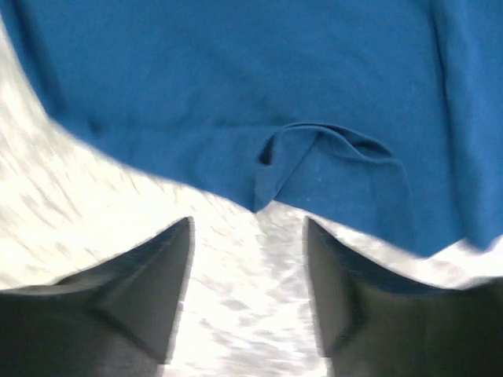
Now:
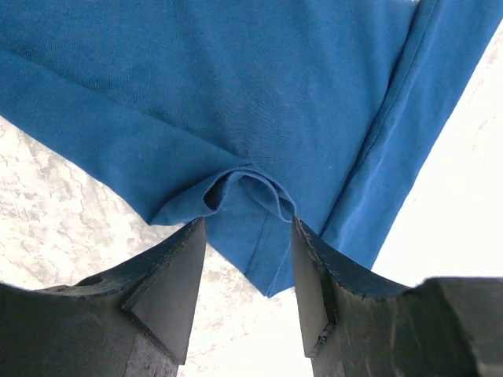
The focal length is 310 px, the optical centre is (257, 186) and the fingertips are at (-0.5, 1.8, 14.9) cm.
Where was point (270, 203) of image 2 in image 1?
[346, 149]
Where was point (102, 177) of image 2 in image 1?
[205, 187]
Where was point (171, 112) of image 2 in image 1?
[231, 117]
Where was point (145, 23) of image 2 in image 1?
[180, 66]
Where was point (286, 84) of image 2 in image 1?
[312, 41]
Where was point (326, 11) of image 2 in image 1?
out of view
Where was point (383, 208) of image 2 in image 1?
out of view
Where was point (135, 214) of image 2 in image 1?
[244, 209]
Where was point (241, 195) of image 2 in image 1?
[328, 158]
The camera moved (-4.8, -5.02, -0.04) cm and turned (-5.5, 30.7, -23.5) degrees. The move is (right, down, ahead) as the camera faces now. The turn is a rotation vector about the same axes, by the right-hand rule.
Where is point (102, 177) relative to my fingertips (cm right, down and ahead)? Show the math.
Match in image 1: (205, 187)
Lens distortion: small
Corrected for the turn = (205, 187) rotated by (5.5, -30.7, 23.5) degrees = (12, 85)
Disparity in y = 85 - 177 = -92 px
Pixels from centre = 85 - 186 = -101 px
Depth = (focal length · move down - pixels from centre · move ahead) / disparity = (310 · (-5.02) - (-101) · (-0.04)) / (-92) = (-1556.2 - 4.04) / (-92) = -1560.24 / (-92) = 17.0 cm
Right of the camera = (x - centre x) · depth / focal length = (102 - 257) · 17.0 / 310 = -8.5 cm
Down from the camera = (y - centre y) · depth / focal length = (177 - 186) · 17.0 / 310 = -0.5 cm
From the fingertips = (right, down, depth) - fingertips = (-8.5, -0.5, 17.0) - (-0.5, 1.8, 14.9) = (-8.0, -2.3, 2.1) cm
Would the fingertips close on that exact spot? no
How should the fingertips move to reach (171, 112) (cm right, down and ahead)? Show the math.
Match in image 1: (231, 117)
Lens distortion: small
Corrected for the turn = (231, 117) rotated by (5.5, -30.7, 23.5) degrees = (86, 24)
Disparity in y = 24 - 112 = -88 px
Pixels from centre = 24 - 186 = -162 px
Depth = (focal length · move down - pixels from centre · move ahead) / disparity = (310 · (-5.02) - (-162) · (-0.04)) / (-88) = (-1556.2 - 6.48) / (-88) = -1562.68 / (-88) = 17.8 cm
Right of the camera = (x - centre x) · depth / focal length = (171 - 257) · 17.8 / 310 = -4.9 cm
Down from the camera = (y - centre y) · depth / focal length = (112 - 186) · 17.8 / 310 = -4.2 cm
From the fingertips = (right, down, depth) - fingertips = (-4.9, -4.2, 17.8) - (-0.5, 1.8, 14.9) = (-4.4, -6.0, 2.9) cm
Would the fingertips close on that exact spot? no
